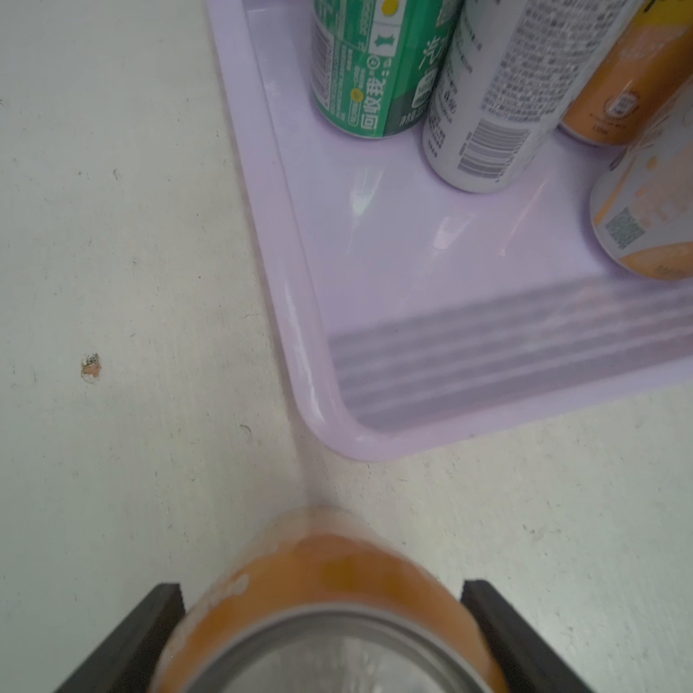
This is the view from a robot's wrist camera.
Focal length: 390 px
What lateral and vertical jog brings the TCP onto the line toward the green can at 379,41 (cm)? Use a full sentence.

To point right at the green can at 379,41, I need to shift 3.0 cm to the right and 12.9 cm up.

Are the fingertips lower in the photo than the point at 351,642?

No.

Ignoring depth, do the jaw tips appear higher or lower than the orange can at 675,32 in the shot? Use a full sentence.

The jaw tips are lower in the shot.

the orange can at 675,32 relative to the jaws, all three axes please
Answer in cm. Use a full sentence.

Expressed in the hand's own frame, the displacement to the orange can at 675,32 is 14.8 cm to the right, 13.3 cm up and 13.5 cm forward.

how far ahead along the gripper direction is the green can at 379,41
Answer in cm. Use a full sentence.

Projected onto the approach axis, the distance from the fingertips to the green can at 379,41 comes to 13.3 cm.

